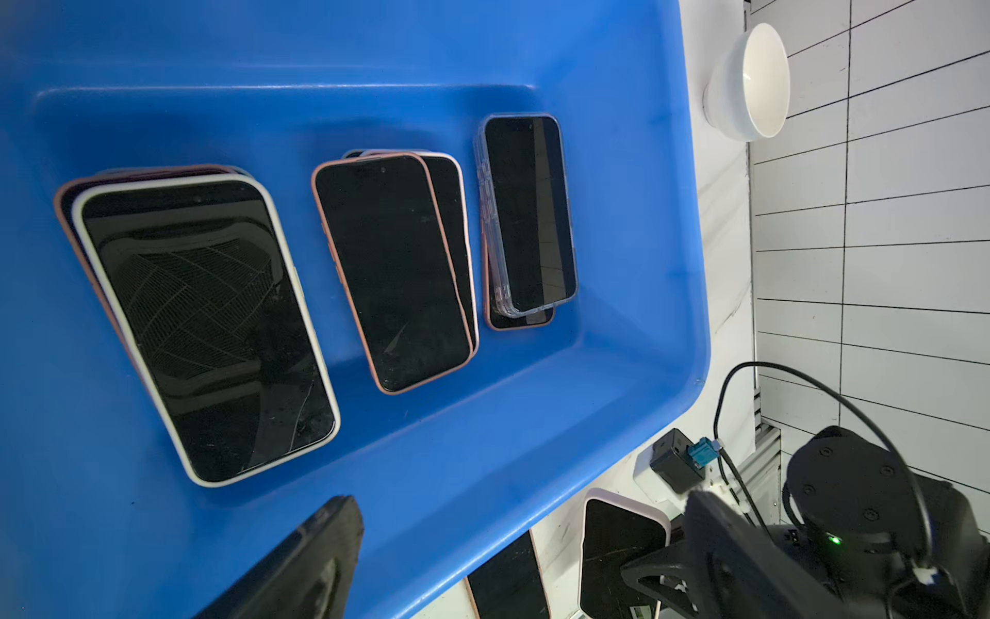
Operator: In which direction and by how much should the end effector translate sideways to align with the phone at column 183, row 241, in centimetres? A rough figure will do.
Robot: Something like 16 cm left.
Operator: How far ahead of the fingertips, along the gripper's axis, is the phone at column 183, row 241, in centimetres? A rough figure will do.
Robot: Roughly 10 cm ahead of the tips.
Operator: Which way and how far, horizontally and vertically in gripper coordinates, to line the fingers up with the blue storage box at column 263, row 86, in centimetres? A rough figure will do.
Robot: Shift 15 cm left and 11 cm up.
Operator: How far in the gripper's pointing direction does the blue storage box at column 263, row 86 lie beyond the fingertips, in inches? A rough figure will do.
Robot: 8 in.
